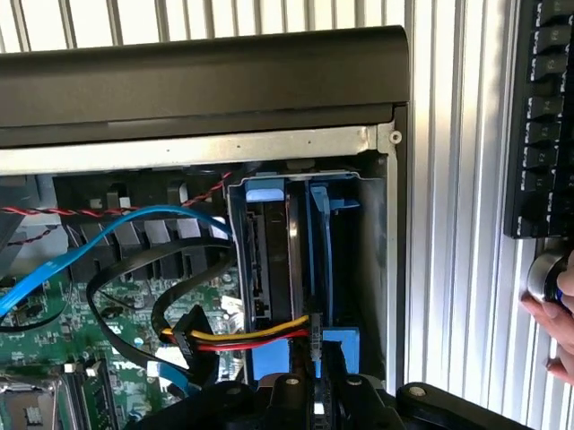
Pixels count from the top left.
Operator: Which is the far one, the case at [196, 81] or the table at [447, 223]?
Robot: The table.
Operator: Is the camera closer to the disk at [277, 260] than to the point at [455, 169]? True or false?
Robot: True.
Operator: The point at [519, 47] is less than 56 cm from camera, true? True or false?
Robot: True.
